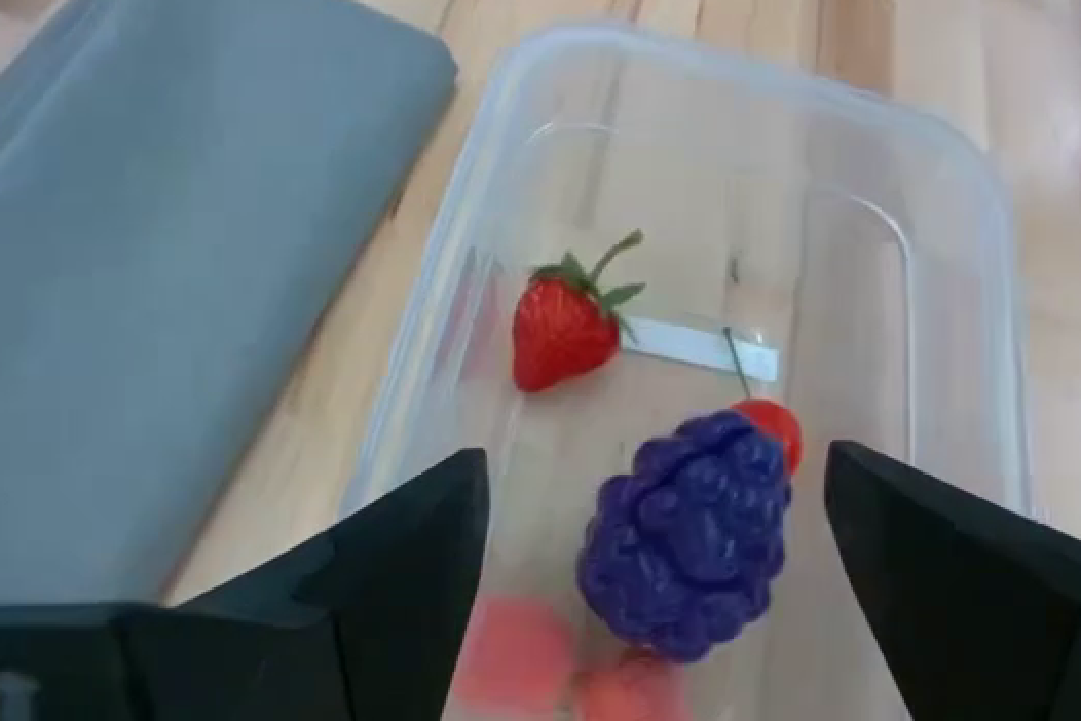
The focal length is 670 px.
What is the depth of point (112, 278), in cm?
18.6
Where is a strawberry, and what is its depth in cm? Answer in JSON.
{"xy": [570, 323], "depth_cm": 18.5}
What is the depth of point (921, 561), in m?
0.079
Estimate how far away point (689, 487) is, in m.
0.146
